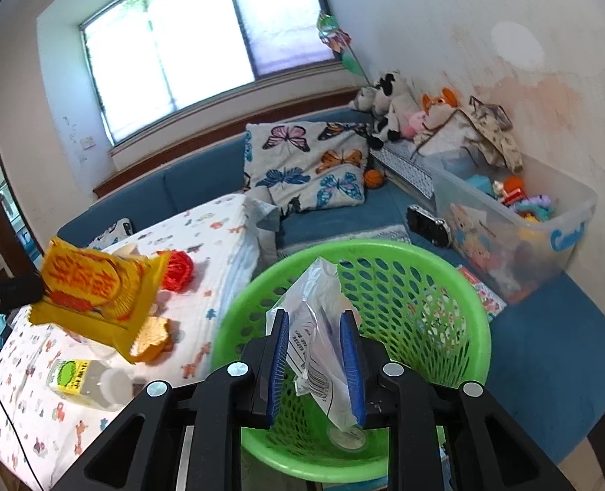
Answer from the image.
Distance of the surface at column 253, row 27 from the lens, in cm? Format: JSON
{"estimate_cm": 152.8}
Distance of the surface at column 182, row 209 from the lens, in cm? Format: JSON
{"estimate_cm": 136.5}
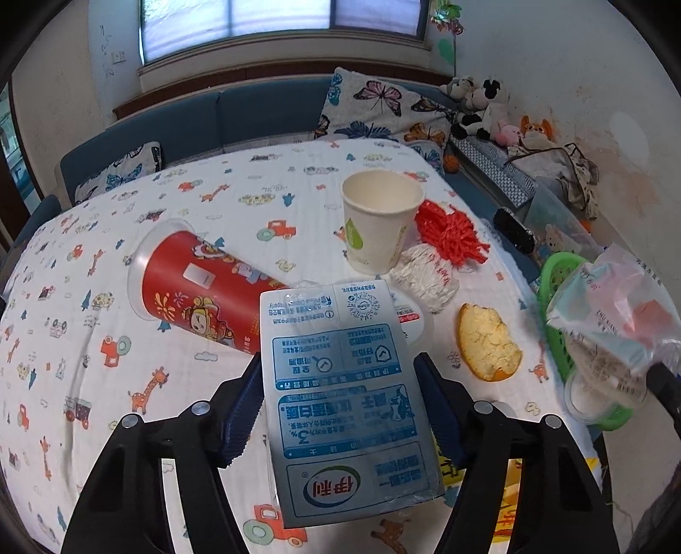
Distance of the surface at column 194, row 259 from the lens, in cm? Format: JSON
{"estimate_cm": 16.1}
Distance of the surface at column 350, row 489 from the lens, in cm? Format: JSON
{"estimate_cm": 7.6}
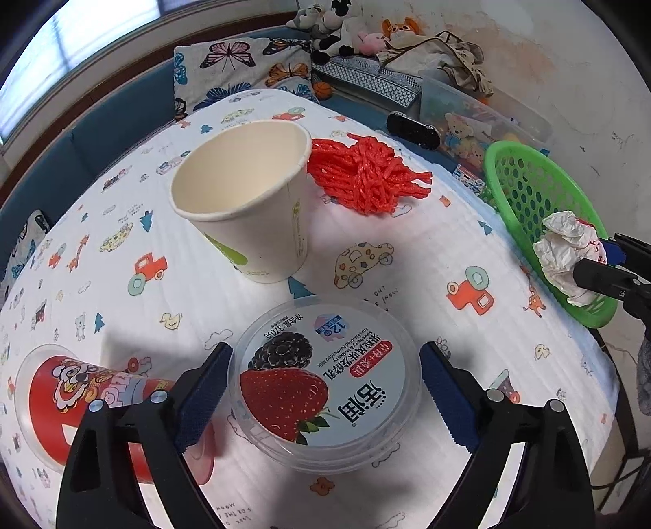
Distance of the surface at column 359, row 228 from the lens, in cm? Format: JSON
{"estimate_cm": 18.3}
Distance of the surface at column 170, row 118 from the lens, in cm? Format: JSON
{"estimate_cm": 72.0}
